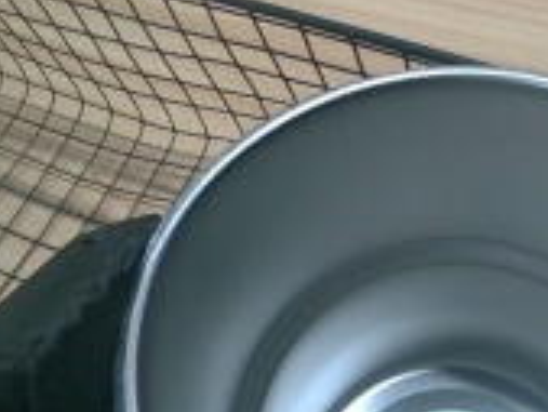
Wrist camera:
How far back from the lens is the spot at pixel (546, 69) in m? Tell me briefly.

Depth: 0.235 metres.

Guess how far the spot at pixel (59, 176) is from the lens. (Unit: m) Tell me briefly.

That's 0.256 metres.

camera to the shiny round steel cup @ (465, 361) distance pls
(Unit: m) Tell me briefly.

About 0.112 metres from the camera.

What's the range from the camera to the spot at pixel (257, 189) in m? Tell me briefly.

Its depth is about 0.087 metres.

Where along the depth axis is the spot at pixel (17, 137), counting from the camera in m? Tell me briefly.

The spot at pixel (17, 137) sits about 0.272 metres away.

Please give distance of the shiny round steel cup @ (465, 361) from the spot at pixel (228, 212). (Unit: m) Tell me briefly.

It's about 0.052 metres.

